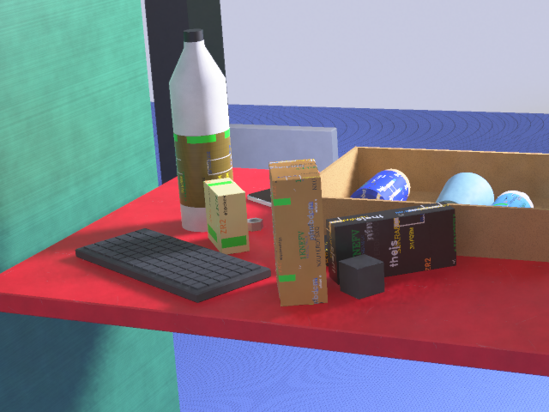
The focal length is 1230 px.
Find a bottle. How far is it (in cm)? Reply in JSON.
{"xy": [199, 128], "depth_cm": 188.6}
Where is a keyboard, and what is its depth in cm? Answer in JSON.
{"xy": [173, 264], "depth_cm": 174.2}
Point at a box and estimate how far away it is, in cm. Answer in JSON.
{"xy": [226, 215], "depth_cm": 180.3}
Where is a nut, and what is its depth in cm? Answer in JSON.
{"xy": [255, 224], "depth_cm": 191.8}
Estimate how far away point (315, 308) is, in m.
1.588
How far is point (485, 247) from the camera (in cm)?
172.8
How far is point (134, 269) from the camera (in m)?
1.739
